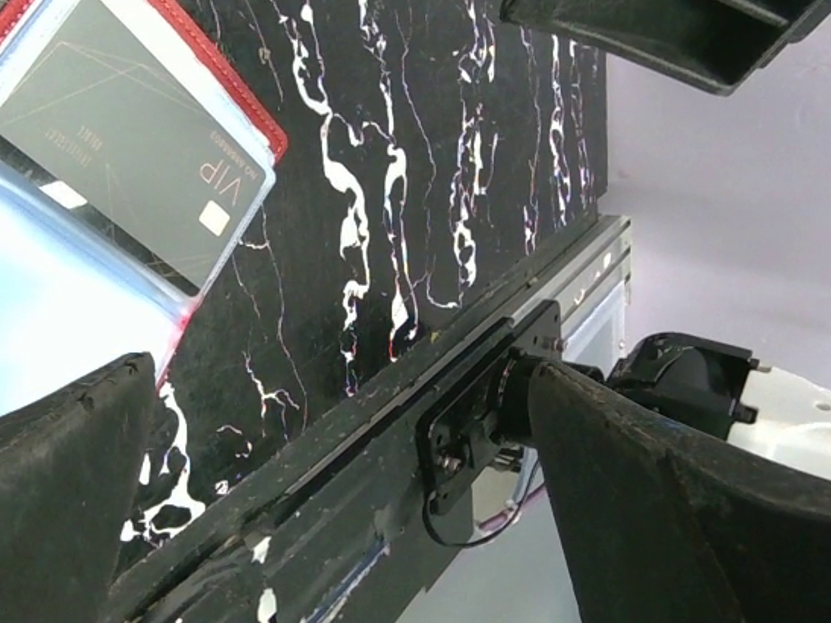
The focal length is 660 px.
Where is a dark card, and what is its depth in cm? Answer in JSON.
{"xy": [99, 128], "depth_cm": 19.1}
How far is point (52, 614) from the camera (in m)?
0.099
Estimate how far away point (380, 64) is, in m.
0.315
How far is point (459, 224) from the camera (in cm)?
39.5
